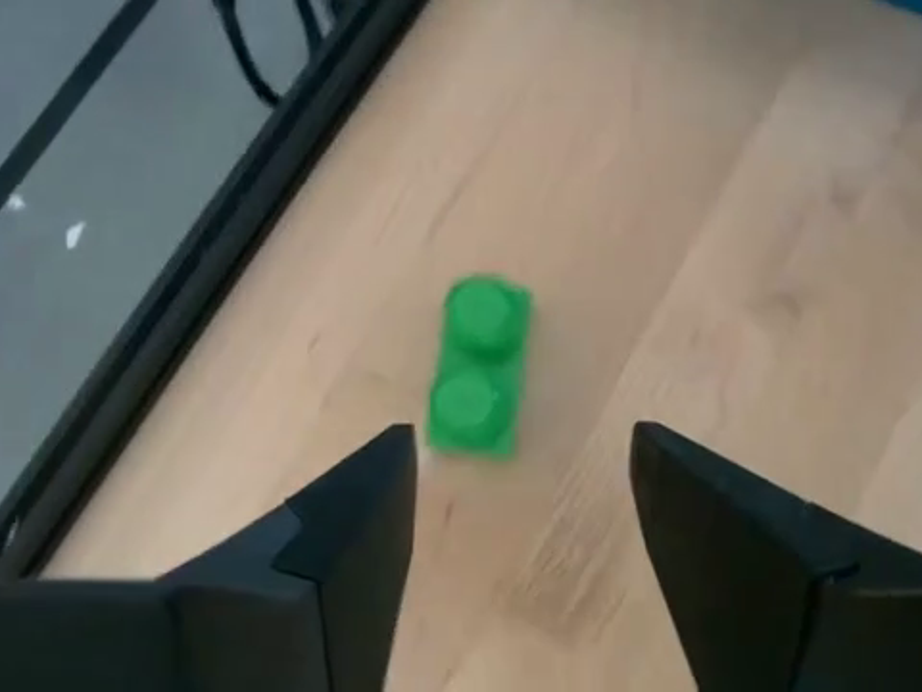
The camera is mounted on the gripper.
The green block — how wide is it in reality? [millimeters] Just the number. 31
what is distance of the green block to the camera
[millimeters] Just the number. 207
